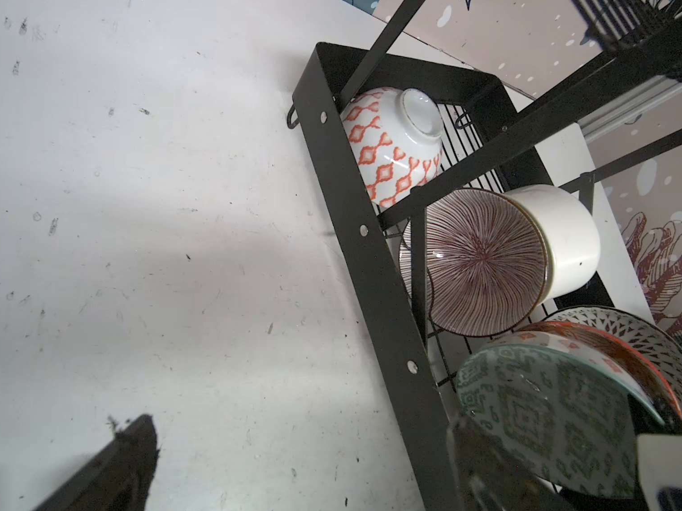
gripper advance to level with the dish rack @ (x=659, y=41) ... 0.05 m
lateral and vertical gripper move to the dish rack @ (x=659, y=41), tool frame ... 0.11 m right and 0.10 m up
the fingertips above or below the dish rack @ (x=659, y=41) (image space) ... below
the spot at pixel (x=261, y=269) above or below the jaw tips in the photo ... above
